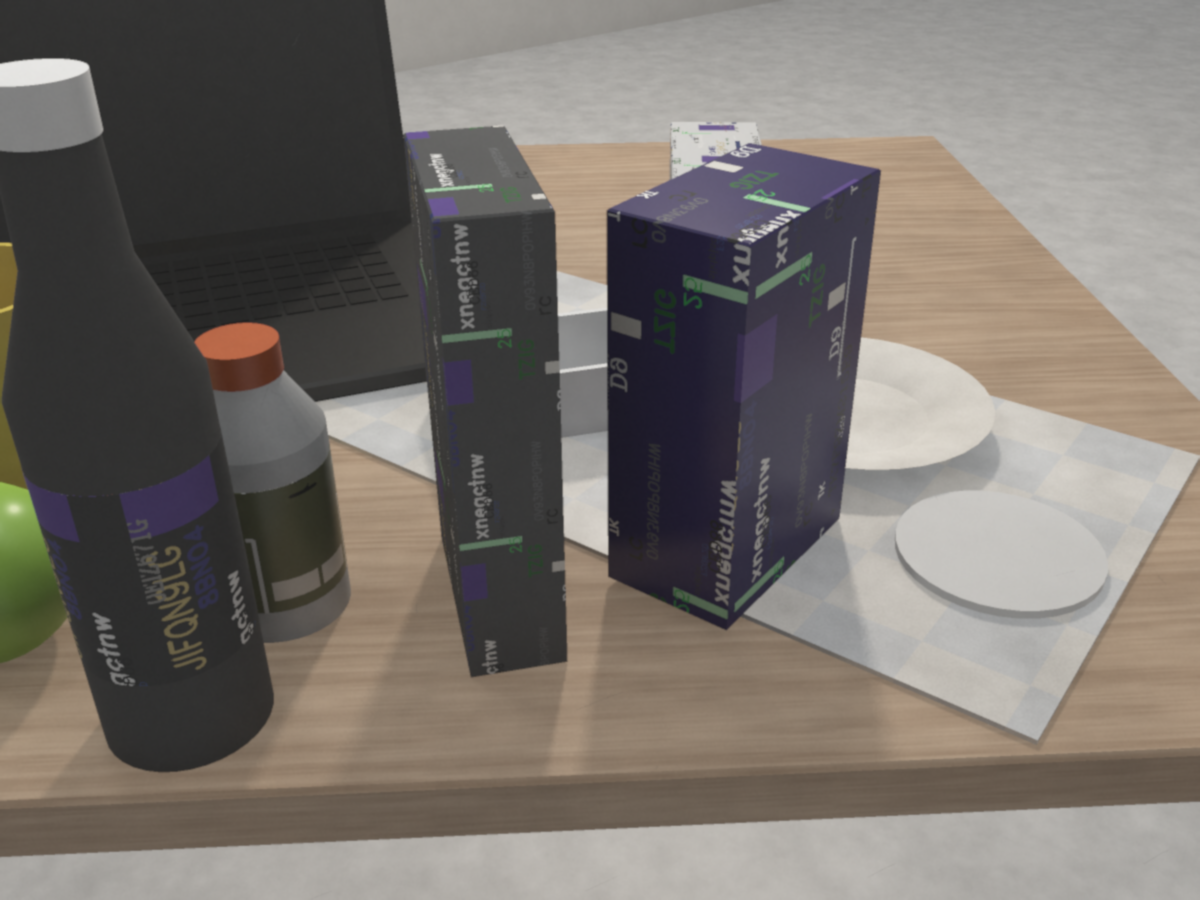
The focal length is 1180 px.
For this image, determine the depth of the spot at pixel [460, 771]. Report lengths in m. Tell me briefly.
That's 0.409 meters.
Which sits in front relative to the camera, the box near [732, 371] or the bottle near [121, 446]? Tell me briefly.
The nearer one is the bottle.
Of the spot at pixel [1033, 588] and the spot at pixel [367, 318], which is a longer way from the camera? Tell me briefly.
It would be the spot at pixel [367, 318].
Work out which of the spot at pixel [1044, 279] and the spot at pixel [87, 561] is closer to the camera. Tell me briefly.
The spot at pixel [87, 561] is nearer.
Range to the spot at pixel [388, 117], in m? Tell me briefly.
The camera is 0.805 meters from the spot at pixel [388, 117].
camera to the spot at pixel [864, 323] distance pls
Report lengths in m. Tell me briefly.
About 0.716 meters.
